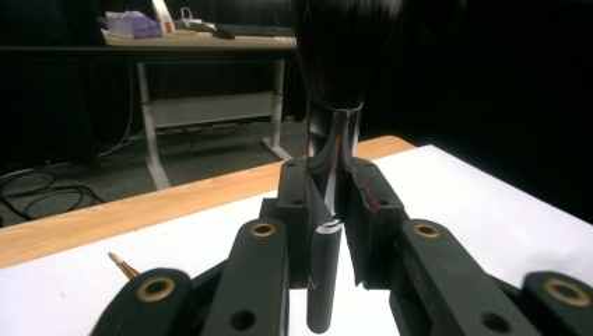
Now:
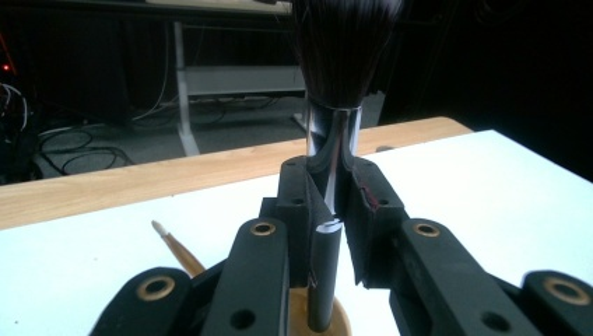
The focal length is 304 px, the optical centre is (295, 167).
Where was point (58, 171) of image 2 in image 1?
[19, 215]
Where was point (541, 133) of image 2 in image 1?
[484, 142]
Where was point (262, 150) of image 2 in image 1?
[221, 180]
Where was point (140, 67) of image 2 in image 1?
[104, 104]
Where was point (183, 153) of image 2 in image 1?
[153, 186]
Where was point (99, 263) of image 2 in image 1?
[66, 299]
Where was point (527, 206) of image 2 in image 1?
[456, 211]
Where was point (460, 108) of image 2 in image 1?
[415, 123]
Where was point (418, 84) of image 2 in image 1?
[375, 104]
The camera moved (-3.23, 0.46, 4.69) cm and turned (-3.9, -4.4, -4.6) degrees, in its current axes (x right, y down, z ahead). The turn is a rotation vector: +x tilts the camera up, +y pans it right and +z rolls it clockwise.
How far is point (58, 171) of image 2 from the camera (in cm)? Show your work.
Match in image 1: (19, 215)
Lens distortion: small
With the camera's turn undone = (19, 215) rotated by (3.9, 4.4, 4.6) degrees = (58, 172)
Shift in y = 172 − 171 = 1 px, too small to triangulate
Depth ≈ 130.9 cm
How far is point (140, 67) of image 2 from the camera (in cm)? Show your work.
Match in image 1: (104, 104)
Lens distortion: small
With the camera's turn undone = (104, 104) rotated by (3.9, 4.4, 4.6) degrees = (138, 71)
Shift in y = 71 − 67 = 4 px, too small to triangulate
Depth ≈ 149.1 cm
